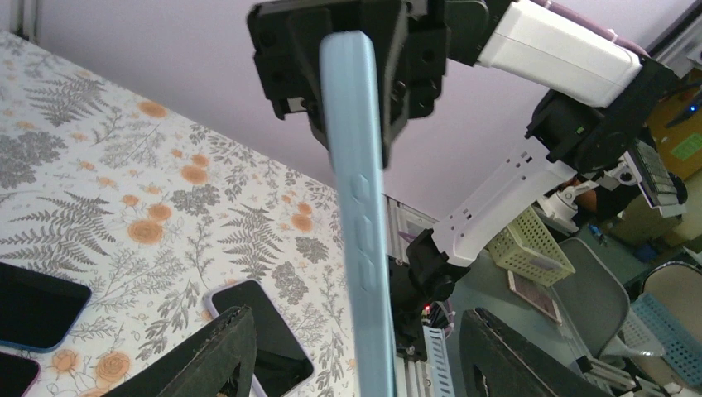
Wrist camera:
whats the distance gripper tips -> the phone case at [210, 305]

Distance from the fingertips to the phone case at [210, 305]: 0.387 m.

I'm the arm. In my wrist camera, how far is the light blue case at [347, 57] above or below where I'm pointing?

In the gripper's frame, the light blue case at [347, 57] sits relative to its pointing line, up or down, at 0.066 m up.

Find the offset of the dark phone at [21, 368] from the fingertip point, expressed in the gripper frame.

To land the fingertips on the dark phone at [21, 368], translate the gripper 0.284 m to the left, 0.186 m down and 0.136 m forward.

From the jaws, how far left or right is the light blue case at [347, 57]?

Compared with the fingertips, the light blue case at [347, 57] sits off to the side by 0.003 m to the left.

In the approach direction, what's the distance between the fingertips and the light blue case at [347, 57]?

The light blue case at [347, 57] lies ahead of the gripper tips, along the gripper axis, by 0.021 m.

